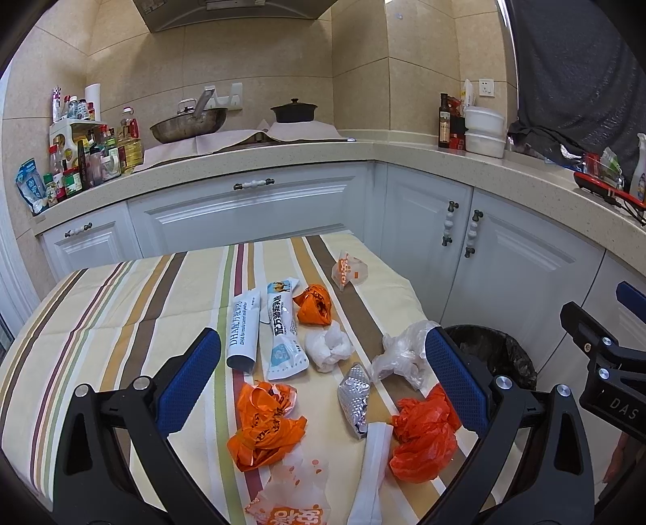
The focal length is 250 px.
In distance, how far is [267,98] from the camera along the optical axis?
1.028 metres

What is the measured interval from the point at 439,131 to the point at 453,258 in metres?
0.587

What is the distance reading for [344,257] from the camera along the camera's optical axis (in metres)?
0.345

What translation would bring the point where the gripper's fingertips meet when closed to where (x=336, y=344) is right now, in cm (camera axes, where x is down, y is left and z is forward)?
(4.1, -1.1, 8.7)

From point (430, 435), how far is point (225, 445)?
0.531 ft

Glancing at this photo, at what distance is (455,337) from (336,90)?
4.123ft

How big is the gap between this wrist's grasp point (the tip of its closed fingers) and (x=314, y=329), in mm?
158

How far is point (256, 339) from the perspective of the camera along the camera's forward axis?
0.816 ft

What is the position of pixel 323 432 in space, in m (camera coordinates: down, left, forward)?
(0.142, 0.001, 0.171)

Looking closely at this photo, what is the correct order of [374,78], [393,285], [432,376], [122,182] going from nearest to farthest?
[432,376] → [393,285] → [122,182] → [374,78]

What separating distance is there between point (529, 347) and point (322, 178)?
2.444 ft

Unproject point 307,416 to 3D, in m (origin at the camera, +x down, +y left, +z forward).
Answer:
(0.134, 0.015, 0.185)

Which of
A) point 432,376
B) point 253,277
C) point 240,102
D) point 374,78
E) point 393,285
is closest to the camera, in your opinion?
point 432,376

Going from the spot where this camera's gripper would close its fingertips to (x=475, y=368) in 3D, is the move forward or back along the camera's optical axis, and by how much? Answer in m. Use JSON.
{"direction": "back", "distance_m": 0.058}

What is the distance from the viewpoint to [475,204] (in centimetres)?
48.8

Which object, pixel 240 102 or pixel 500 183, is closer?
pixel 500 183

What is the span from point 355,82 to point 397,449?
4.113 feet

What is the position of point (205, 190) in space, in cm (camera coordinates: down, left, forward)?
(-19.9, 33.5, 62.5)

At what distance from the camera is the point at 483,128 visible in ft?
2.312

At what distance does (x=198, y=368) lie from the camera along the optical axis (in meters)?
0.087

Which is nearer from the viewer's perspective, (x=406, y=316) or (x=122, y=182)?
(x=406, y=316)

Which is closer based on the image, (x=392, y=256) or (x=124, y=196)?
(x=124, y=196)

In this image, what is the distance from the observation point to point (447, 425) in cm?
13.5

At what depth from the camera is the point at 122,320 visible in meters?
0.276

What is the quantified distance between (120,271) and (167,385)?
0.517 m

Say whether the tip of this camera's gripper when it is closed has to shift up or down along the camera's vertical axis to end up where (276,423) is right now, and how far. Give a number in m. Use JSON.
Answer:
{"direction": "down", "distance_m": 0.082}

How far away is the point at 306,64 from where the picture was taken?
1008 millimetres
